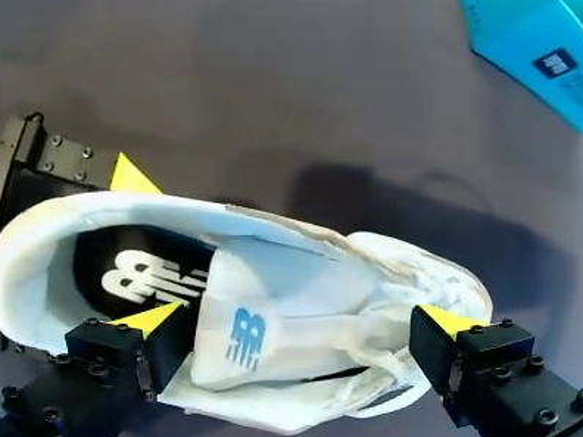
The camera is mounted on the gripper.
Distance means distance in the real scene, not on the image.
The spot at pixel (x=187, y=172) lies at a distance from the spot at pixel (x=421, y=420) of about 298 millimetres.
The range from the camera to the spot at pixel (x=172, y=72) is 192 millimetres.
The z-distance from the camera to the spot at pixel (x=498, y=109) is 291 millimetres.
Looking through the camera, the spot at pixel (x=421, y=420) is about 233 millimetres away.
The actual distance between the spot at pixel (x=420, y=30) and the spot at pixel (x=498, y=109) is close to 134 millimetres.
